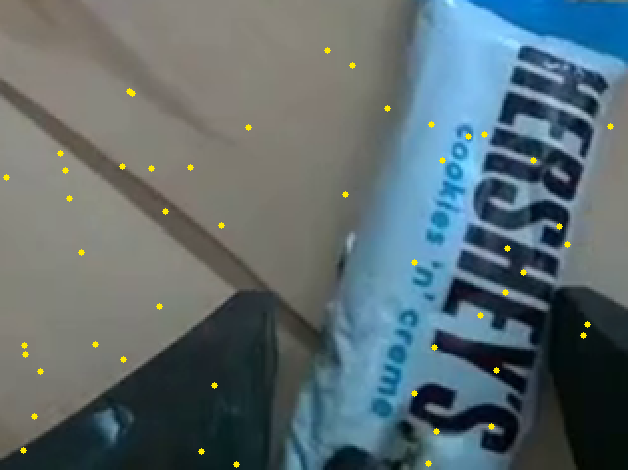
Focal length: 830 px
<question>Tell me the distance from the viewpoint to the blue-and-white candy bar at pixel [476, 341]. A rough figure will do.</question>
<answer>About 10 centimeters</answer>
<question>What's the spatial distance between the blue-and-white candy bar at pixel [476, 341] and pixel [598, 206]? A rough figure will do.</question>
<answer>About 3 centimeters</answer>
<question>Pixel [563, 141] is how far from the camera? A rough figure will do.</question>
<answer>About 10 centimeters</answer>
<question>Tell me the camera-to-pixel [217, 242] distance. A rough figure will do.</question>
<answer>About 11 centimeters</answer>
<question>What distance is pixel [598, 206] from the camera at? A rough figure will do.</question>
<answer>About 11 centimeters</answer>
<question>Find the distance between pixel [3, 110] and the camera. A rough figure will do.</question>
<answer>About 12 centimeters</answer>
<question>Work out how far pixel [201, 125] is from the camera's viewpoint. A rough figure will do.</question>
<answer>About 12 centimeters</answer>
